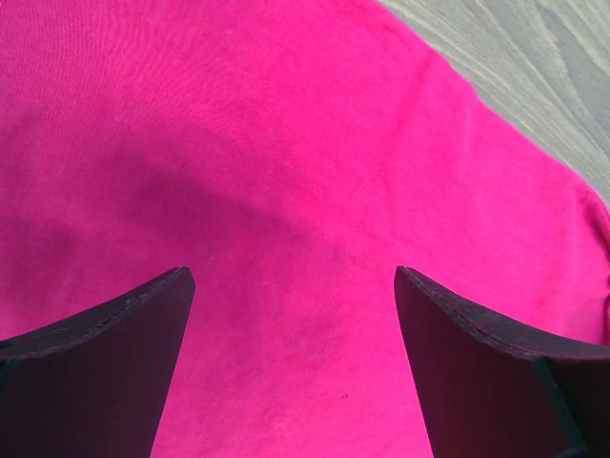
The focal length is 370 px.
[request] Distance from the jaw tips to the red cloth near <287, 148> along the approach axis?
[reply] Around 0.069 metres to go.
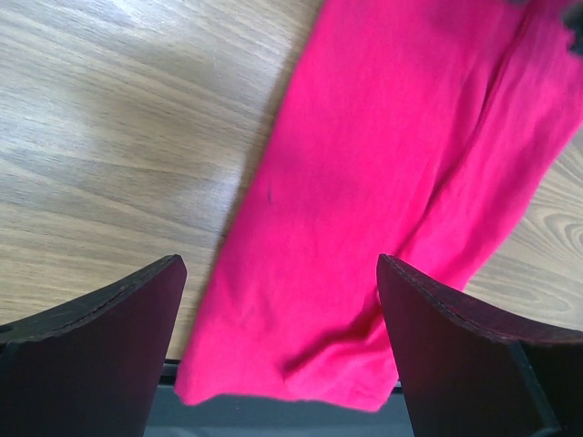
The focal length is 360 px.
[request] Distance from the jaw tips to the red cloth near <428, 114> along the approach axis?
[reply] Around 0.107 metres to go.
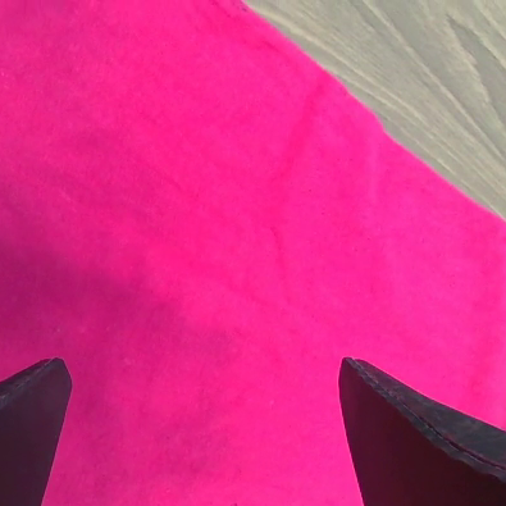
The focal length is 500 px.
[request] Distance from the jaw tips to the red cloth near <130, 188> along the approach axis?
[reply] Around 0.082 metres to go.
